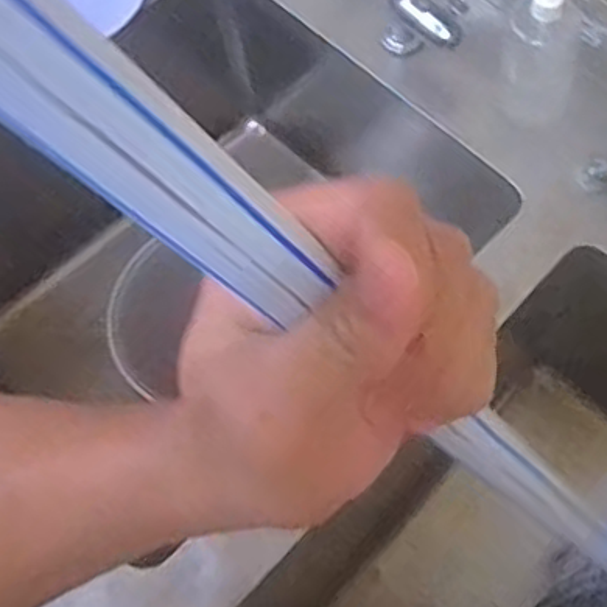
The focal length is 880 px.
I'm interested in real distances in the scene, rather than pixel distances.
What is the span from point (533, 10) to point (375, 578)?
0.592 m

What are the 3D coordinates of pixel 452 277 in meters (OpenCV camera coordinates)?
(0.039, -0.007, 0.229)

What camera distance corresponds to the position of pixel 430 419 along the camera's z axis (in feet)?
0.848

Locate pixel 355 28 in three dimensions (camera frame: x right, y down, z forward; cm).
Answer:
(6.7, -35.7, 110.8)

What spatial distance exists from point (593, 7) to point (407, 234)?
68.3 centimetres

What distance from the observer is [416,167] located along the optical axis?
1300 mm

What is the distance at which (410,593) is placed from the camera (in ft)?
3.121

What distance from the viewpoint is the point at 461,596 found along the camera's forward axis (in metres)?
0.956

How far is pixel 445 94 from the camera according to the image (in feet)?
3.029

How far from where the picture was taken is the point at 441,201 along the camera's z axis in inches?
52.03

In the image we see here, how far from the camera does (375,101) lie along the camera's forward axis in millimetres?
1238

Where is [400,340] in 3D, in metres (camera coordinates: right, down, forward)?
(0.025, 0.009, 0.223)

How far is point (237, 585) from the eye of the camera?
2.329ft

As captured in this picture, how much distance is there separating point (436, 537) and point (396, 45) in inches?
20.39

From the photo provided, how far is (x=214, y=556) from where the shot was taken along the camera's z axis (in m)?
0.718
